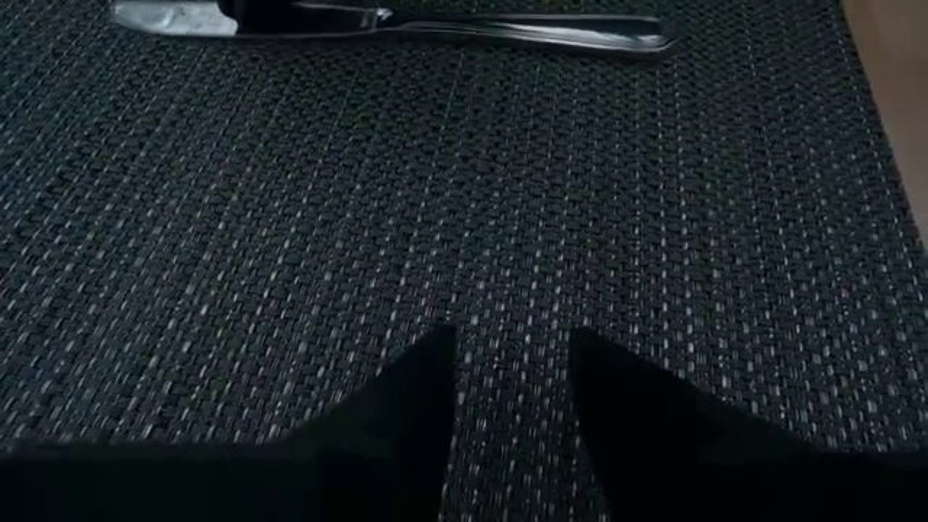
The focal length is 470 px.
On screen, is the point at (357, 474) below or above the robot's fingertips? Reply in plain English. In the camera image, the point at (357, 474) is below the robot's fingertips.
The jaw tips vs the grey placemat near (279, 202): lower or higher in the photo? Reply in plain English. The jaw tips are lower in the photo.
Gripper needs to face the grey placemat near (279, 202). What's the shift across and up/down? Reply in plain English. To face the grey placemat head-on, the hand should translate 6.8 cm left and 2.5 cm up.
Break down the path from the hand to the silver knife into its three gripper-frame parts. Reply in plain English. The gripper-frame move from the fingertips to the silver knife is 5.5 cm right, 7.7 cm up and 10.6 cm forward.
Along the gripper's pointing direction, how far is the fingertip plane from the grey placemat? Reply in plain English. Counting only the direction the gripper points, the grey placemat is ahead of the jaw tips by 4.5 cm.
